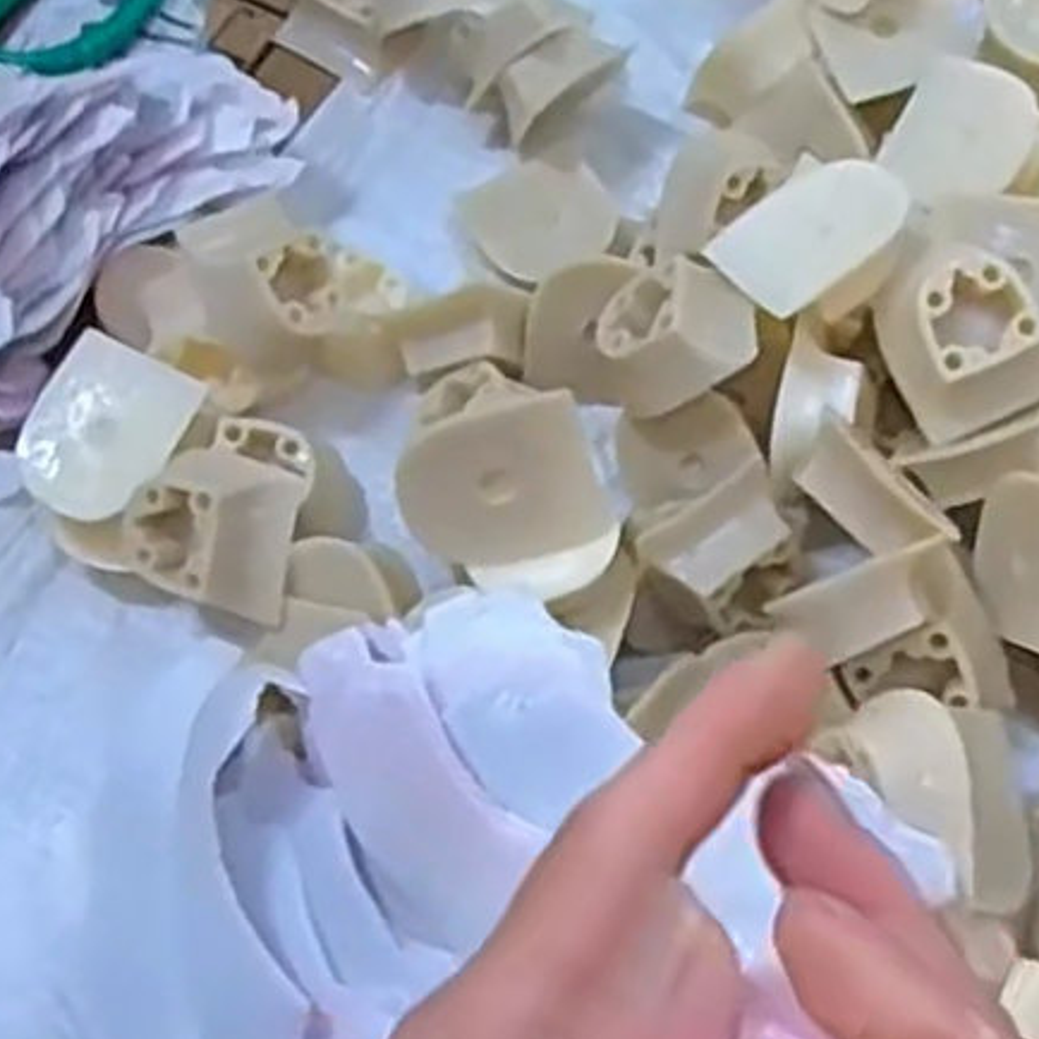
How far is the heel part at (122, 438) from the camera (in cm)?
42.4
